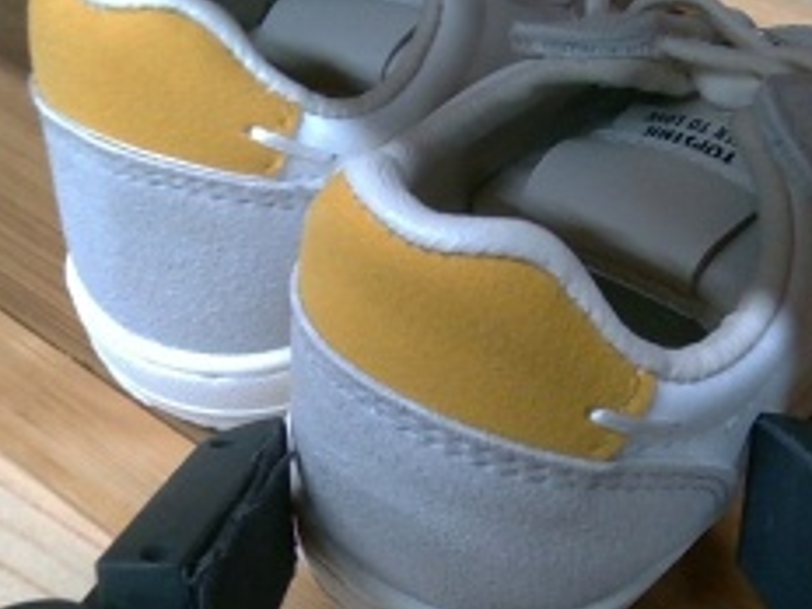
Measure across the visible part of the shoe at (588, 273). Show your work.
True size ≈ 5.1 cm
Edge pixels: (432, 117), (747, 432)
Size in the image = √((747 - 432)² + (432 - 117)²) = 445 px
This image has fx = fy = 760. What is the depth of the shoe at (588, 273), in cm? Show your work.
Distance from the camera = focal length · true size / size in the image = 760 · 5.1 / 445 = 8.7 cm
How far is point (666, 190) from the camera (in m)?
0.092
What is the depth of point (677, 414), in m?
0.077
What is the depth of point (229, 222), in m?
0.113
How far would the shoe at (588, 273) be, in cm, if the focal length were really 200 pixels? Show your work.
Distance from the camera = focal length · true size / size in the image = 200 · 5.1 / 445 = 2.3 cm
